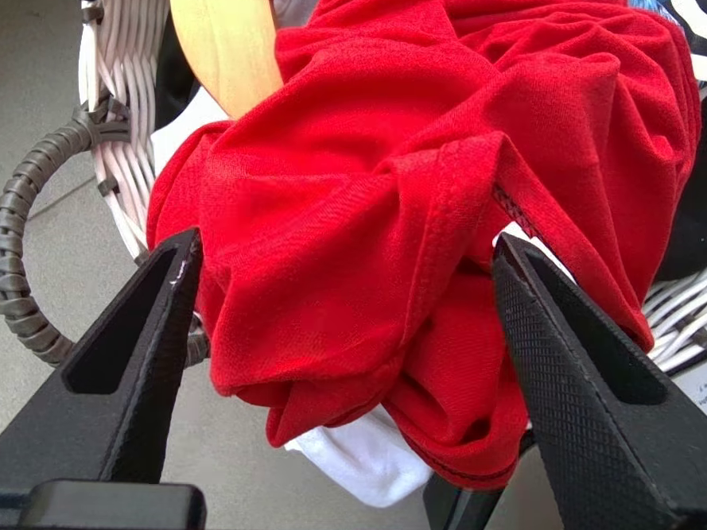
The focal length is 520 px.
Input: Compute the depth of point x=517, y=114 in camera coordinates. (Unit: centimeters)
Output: 14.6cm
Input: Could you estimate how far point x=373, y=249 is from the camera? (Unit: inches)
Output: 5.4in
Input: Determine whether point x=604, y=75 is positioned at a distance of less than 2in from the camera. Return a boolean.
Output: false
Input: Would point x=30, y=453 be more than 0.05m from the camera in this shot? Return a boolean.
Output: true
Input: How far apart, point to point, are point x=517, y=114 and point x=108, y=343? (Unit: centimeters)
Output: 11.9cm
